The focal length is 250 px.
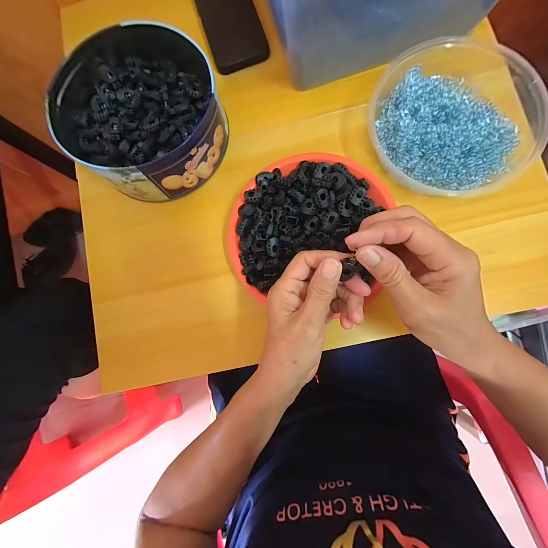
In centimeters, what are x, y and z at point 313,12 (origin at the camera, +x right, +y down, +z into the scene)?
(3.9, -25.9, 24.7)

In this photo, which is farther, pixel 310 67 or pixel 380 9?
pixel 310 67

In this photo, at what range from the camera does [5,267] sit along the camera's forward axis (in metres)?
0.436

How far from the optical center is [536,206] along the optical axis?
0.309 metres

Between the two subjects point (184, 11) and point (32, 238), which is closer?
point (184, 11)

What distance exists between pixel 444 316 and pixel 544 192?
0.899 ft

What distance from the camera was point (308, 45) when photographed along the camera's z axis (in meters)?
0.280

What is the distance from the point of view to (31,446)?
427 millimetres

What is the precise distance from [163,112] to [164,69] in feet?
0.325

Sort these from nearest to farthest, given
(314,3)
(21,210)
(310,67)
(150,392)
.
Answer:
(314,3)
(310,67)
(150,392)
(21,210)

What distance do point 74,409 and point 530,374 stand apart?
1.152 metres

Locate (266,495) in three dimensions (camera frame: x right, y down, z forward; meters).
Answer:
(-0.010, 0.276, 0.310)

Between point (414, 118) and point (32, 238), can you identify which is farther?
point (32, 238)

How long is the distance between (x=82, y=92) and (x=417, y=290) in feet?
1.493

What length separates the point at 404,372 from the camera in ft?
1.217

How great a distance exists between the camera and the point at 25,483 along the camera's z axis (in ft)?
1.376

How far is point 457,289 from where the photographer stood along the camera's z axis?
0.174 meters

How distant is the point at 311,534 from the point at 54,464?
0.496 metres

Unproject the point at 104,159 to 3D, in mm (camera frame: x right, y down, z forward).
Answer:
(-207, -140, 303)

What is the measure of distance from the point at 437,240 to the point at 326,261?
0.262ft

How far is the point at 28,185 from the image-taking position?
805mm

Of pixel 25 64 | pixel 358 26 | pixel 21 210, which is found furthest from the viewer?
pixel 21 210

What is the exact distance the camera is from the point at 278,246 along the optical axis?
284mm
